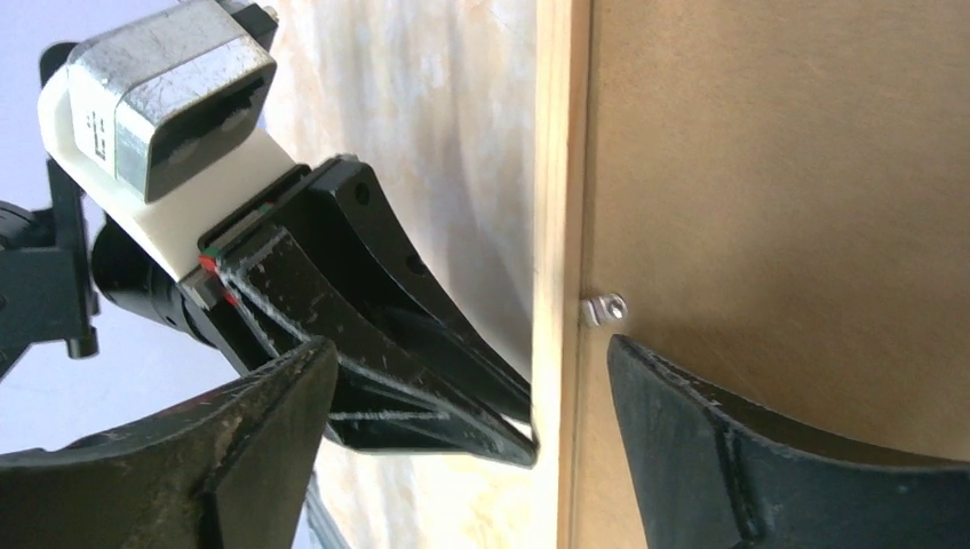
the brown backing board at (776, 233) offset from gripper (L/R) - 7.3 cm to the right
